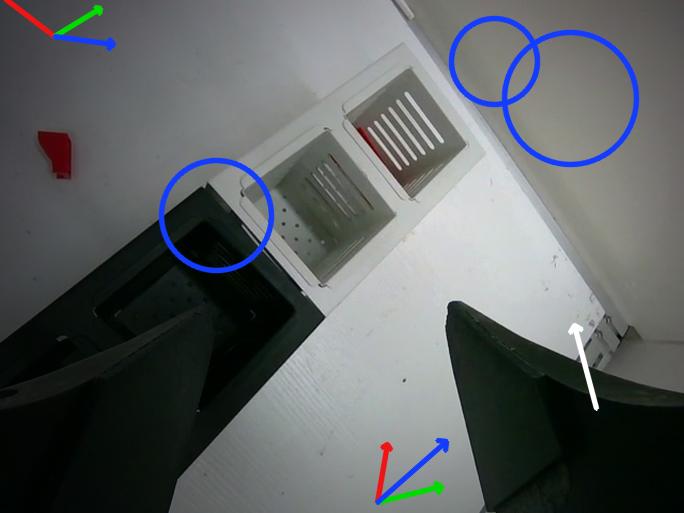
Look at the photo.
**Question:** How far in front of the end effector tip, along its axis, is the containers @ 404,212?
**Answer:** 132 mm.

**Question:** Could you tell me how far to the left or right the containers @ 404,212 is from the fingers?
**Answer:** Right: 48 mm.

